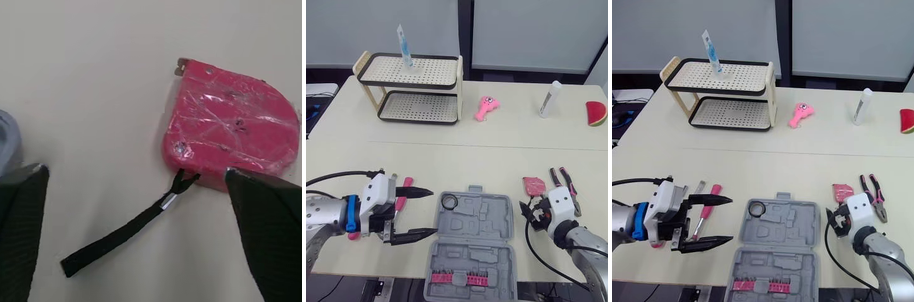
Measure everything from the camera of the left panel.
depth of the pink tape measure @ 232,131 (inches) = 5.2
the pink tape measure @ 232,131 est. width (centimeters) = 5.5
